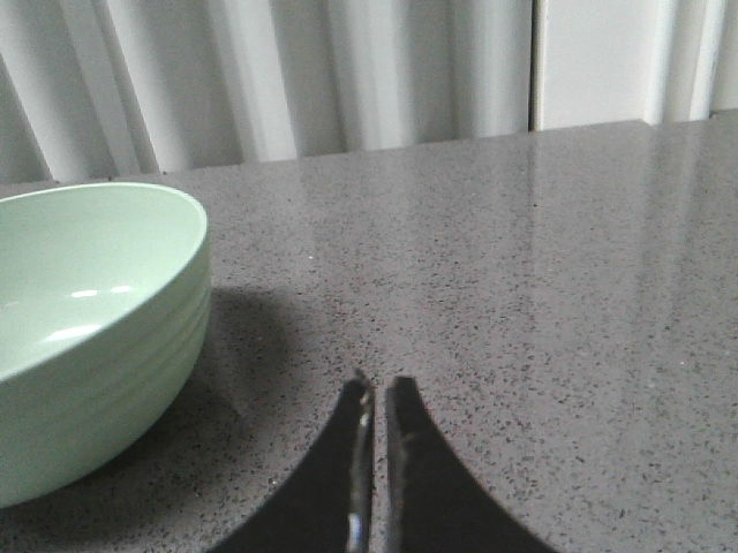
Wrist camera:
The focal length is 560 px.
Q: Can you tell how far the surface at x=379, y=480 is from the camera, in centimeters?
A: 9.3
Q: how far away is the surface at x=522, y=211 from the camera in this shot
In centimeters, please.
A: 46.2
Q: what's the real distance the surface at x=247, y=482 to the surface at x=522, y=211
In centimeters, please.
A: 30.8
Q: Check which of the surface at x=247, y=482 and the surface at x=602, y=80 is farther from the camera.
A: surface at x=602, y=80
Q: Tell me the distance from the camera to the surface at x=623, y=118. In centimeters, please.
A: 62.3
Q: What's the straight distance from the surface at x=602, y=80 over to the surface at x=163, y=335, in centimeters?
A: 54.7
